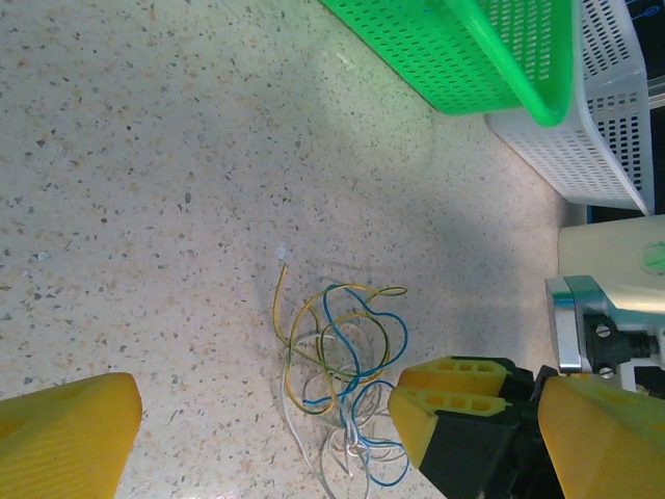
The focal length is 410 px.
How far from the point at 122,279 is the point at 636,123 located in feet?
2.388

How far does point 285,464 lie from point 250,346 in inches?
2.88

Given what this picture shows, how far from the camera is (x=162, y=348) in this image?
191 mm

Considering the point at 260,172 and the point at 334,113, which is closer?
the point at 260,172

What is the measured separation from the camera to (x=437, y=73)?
30.9 cm

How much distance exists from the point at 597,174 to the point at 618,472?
19.91 inches

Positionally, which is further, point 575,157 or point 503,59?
point 575,157

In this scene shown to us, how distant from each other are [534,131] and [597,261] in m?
0.244

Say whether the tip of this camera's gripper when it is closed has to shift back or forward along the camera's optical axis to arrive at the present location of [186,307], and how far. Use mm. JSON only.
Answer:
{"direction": "forward", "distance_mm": 107}

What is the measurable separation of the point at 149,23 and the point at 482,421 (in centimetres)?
25.4

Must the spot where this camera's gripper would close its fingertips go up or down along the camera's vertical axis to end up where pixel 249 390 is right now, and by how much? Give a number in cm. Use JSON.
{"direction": "down", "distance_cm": 4.3}

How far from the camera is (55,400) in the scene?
0.076 meters

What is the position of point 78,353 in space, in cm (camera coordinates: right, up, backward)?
(-10.6, -4.4, -16.7)

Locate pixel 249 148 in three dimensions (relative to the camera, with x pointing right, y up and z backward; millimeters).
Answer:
(-48, 58, -234)

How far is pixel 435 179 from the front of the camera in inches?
14.59

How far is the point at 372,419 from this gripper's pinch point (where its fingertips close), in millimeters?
214

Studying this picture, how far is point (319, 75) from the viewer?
0.910 ft

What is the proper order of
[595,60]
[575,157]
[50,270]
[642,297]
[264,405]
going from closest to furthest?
[50,270] < [264,405] < [575,157] < [642,297] < [595,60]

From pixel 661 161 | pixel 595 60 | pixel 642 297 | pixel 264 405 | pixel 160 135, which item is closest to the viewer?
pixel 160 135

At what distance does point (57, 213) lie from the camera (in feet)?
0.543

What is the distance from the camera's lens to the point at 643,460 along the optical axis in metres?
0.064

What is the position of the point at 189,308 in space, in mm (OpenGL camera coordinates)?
(-71, -30, -201)

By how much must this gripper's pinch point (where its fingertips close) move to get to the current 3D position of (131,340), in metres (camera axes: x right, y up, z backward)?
(-0.092, -0.007, -0.088)

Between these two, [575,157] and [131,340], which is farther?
[575,157]

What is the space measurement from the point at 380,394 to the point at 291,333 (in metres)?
0.097

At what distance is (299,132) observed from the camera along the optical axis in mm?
261

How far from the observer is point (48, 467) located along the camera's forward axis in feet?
0.217
